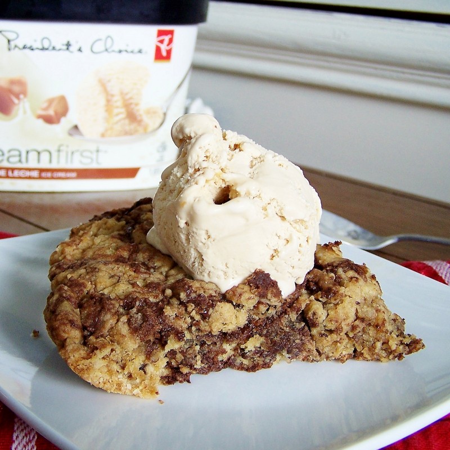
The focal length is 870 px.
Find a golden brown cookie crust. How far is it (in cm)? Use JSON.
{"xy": [196, 319], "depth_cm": 26.9}
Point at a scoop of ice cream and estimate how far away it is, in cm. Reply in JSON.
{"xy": [234, 208], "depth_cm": 27.6}
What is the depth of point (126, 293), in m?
0.271
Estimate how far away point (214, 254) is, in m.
0.278
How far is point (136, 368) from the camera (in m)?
0.263
